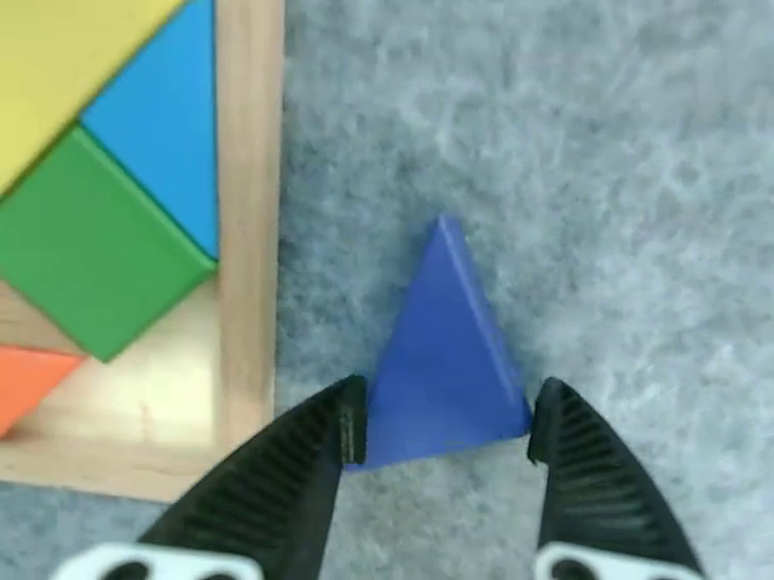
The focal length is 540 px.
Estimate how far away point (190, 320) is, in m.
0.121
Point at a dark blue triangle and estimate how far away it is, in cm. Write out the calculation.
Pixel: (448, 393)
Opposite edges: (391, 339), (521, 383)
Apparent span = sqrt((521 - 391)^2 + (383 - 339)^2) = 137 px
Real span ≈ 2.9 cm
Depth = focal length * real span / apparent span = 540 * 2.9 / 137 = 11.4 cm
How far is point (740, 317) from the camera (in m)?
0.115
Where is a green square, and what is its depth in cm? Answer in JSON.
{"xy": [92, 253], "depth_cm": 10.8}
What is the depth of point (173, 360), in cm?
12.5
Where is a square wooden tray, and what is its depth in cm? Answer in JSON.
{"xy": [138, 425], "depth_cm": 13.2}
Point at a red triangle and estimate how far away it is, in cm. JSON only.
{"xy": [30, 373], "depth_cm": 11.9}
